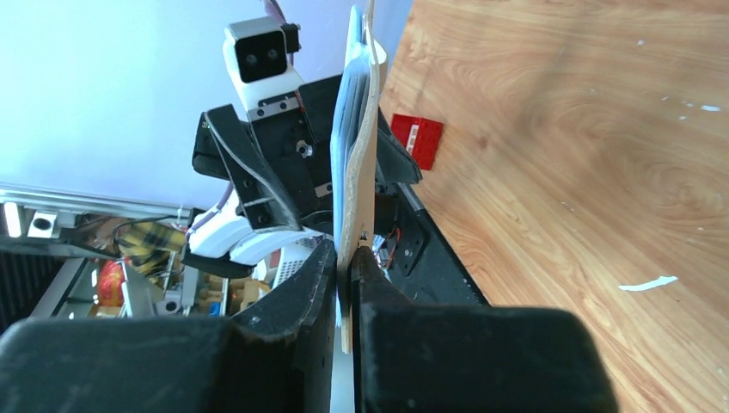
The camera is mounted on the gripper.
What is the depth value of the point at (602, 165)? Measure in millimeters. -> 261 millimeters.
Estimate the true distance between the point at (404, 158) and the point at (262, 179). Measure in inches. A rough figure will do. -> 4 inches.
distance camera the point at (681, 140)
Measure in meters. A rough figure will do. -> 0.22 meters.
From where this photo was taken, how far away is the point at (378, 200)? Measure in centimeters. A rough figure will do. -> 54 centimeters.
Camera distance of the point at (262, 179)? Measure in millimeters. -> 258 millimeters.
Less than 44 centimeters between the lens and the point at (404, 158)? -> Yes.
